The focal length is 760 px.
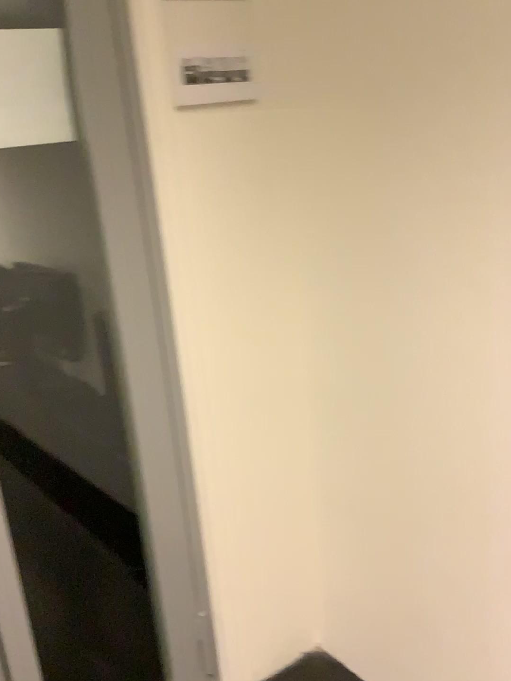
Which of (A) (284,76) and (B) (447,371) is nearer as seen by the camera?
(B) (447,371)

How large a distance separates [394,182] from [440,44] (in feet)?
0.90

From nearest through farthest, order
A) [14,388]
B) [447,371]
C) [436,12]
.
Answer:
[436,12] → [447,371] → [14,388]

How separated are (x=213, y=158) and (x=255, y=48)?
25cm

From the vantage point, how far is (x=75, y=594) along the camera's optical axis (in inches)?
99.7

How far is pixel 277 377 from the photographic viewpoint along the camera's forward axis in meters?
1.86

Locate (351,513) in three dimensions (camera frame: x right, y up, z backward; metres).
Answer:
(0.24, -0.43, -1.88)

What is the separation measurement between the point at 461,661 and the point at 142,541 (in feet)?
2.58

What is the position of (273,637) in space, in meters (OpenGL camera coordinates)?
(0.05, -0.81, -2.08)

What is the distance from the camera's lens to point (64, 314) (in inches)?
111

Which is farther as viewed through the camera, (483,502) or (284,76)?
(284,76)

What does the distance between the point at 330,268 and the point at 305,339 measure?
0.66 feet

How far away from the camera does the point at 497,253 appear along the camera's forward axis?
1337 mm

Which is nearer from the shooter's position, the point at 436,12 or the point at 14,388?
the point at 436,12

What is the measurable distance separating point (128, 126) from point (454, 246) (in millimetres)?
702

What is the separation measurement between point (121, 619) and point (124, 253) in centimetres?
130

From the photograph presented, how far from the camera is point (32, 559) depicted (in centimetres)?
277

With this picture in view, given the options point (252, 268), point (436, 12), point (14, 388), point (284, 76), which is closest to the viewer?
point (436, 12)

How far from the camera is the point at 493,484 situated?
1.48 meters

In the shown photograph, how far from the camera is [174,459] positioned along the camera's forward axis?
1.79 metres

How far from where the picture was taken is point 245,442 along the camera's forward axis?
192 cm

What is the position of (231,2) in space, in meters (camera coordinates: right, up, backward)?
(-0.05, 0.71, -1.59)

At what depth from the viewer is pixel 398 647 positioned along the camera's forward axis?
187cm
